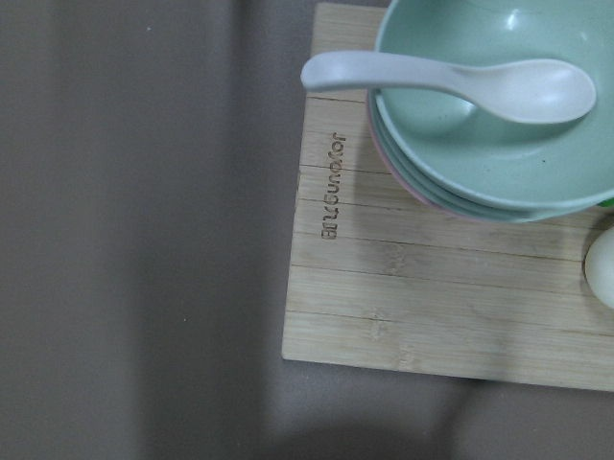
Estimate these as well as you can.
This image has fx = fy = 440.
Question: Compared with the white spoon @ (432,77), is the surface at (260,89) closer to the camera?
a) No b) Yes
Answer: a) No

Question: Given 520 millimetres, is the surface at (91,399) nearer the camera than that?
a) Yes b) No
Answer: a) Yes

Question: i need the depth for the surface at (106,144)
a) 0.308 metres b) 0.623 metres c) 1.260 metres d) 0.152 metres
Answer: a) 0.308 metres

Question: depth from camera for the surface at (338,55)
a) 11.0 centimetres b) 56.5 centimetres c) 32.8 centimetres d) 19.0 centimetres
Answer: d) 19.0 centimetres

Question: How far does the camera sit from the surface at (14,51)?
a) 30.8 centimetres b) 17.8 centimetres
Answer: a) 30.8 centimetres

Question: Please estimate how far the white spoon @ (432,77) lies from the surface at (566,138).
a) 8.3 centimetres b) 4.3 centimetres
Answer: a) 8.3 centimetres

